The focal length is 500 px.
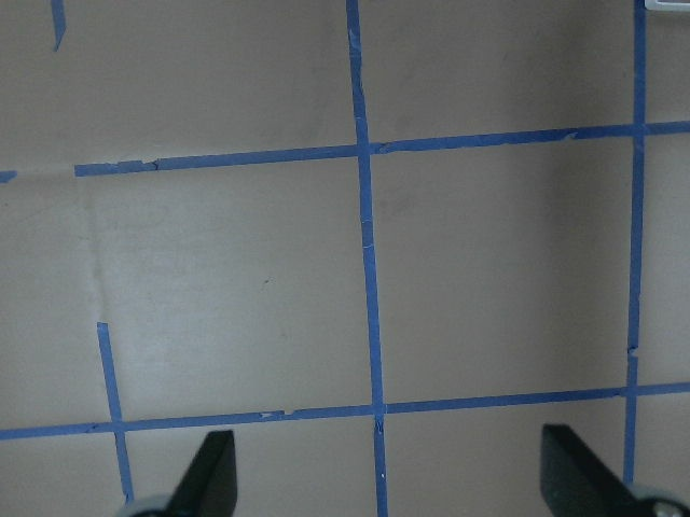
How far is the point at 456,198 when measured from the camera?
442 millimetres

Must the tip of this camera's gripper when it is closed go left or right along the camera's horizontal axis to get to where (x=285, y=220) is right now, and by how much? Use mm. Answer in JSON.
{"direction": "left", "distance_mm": 67}

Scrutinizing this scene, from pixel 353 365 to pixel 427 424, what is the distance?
93 mm

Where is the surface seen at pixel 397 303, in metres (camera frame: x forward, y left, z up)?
(0.458, -0.046, -0.041)

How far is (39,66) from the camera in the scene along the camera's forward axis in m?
0.421

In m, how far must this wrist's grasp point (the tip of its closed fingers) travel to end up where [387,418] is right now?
0.332

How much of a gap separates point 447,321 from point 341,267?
0.110 metres

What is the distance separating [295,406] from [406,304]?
14.3cm

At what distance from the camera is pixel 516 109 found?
429 mm

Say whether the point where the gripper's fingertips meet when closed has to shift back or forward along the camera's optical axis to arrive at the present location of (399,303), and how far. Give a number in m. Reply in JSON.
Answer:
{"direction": "forward", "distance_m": 0.298}

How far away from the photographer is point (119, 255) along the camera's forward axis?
44.8 centimetres

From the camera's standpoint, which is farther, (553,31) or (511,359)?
(511,359)

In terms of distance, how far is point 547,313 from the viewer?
0.461 metres

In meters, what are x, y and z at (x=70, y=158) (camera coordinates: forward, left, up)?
(0.434, 0.240, 0.087)

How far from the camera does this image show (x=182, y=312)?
458 millimetres

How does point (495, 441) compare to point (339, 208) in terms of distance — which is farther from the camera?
point (495, 441)

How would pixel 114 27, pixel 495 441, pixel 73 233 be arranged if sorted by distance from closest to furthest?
pixel 114 27, pixel 73 233, pixel 495 441

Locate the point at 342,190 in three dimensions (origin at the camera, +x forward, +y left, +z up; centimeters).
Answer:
(44.0, 0.4, 6.0)

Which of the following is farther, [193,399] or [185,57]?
[193,399]

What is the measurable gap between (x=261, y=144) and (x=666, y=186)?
1.175ft

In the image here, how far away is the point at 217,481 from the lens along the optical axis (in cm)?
12.6

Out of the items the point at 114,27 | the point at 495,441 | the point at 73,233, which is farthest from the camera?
the point at 495,441

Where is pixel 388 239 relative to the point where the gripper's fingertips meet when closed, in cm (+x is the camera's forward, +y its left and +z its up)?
(28.8, -2.5, 7.5)

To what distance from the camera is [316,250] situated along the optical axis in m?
0.449

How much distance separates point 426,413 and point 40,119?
17.07 inches

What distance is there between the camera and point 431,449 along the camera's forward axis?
19.02 inches
